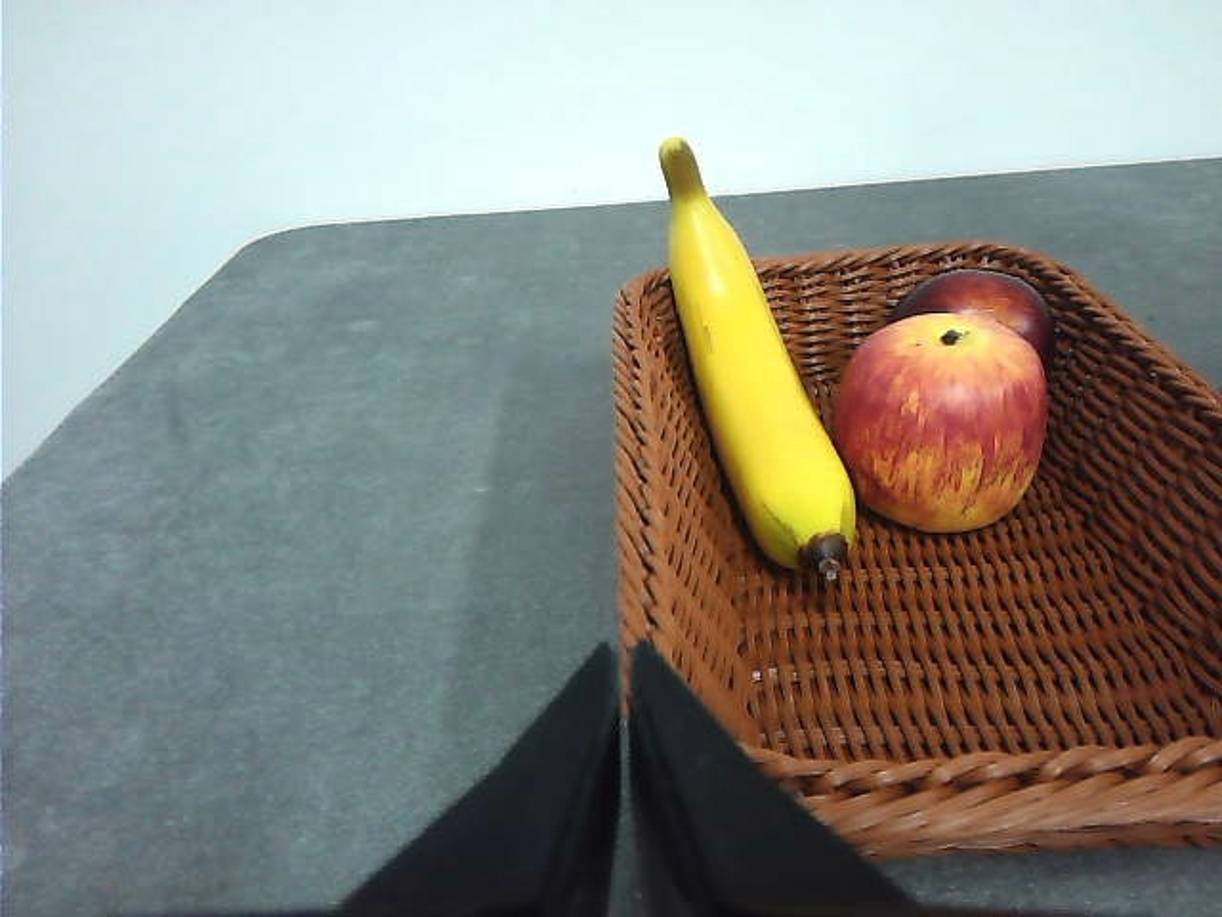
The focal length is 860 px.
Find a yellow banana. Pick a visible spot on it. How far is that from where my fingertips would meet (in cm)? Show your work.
Where the fingertips would meet: at (632, 668), depth: about 12.3 cm
Yellow banana: at (778, 457), depth: about 28.4 cm
Ahead = object depth - fingertip depth = 28.4 - 12.3 = 16.1 cm
Right of the fingertips: about 4.9 cm
Down from the fingertips: about -3.0 cm
Straight-line distance = sqrt(ahead^2 + right^2 + down^2) = sqrt(16.1^2 + 4.9^2 + (-3.0)^2) = 17.1 cm
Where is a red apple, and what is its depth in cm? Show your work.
Location: (940, 411)
Edges: (941, 314), (941, 532)
Size in pixels = 532 - 314 = 218 px
Actual size: about 7.5 cm
Depth = focal length * actual size / size in pixels = 860 * 7.5 / 218 = 29.6 cm
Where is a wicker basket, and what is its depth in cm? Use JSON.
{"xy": [999, 686], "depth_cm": 25.3}
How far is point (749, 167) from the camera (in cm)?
69.0
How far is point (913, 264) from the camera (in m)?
0.40
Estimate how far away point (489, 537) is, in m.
0.34
